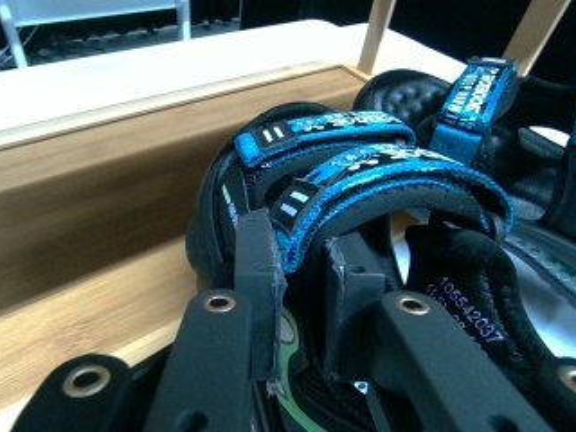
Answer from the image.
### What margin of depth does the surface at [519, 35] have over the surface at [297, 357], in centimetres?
21.2 centimeters

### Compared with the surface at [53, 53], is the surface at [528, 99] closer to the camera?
yes

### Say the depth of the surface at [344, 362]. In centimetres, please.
7.7 centimeters

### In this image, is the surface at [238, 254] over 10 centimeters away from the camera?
no

